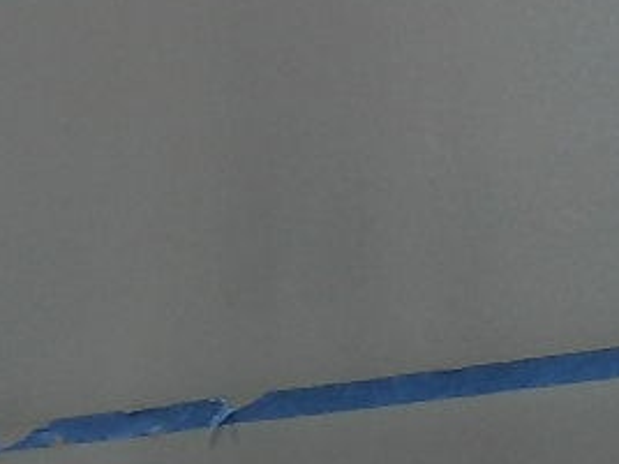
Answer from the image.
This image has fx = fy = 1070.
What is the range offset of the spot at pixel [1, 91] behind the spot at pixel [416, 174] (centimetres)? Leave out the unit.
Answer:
8.1
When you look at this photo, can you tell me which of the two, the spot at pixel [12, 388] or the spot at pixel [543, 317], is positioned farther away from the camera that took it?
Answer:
spot at pixel [12, 388]
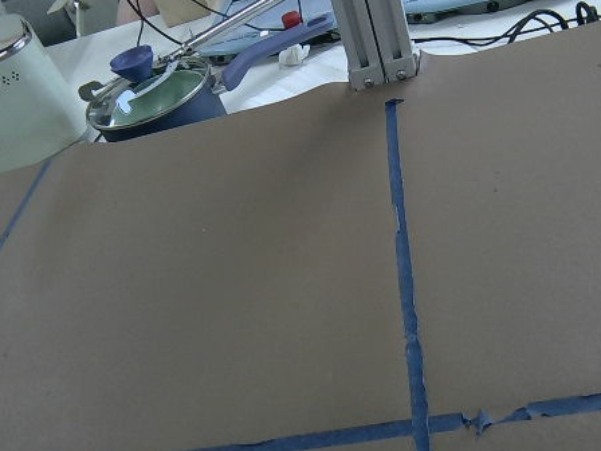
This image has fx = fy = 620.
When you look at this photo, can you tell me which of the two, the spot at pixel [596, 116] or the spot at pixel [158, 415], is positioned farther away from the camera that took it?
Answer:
spot at pixel [596, 116]
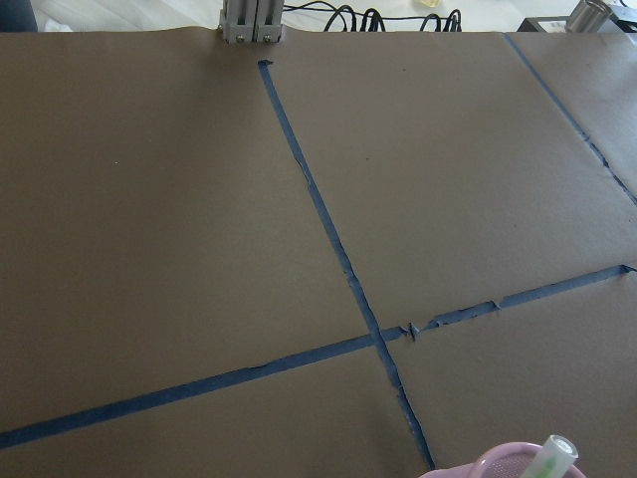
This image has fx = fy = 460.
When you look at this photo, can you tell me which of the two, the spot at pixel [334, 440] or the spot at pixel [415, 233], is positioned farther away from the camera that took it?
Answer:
spot at pixel [415, 233]
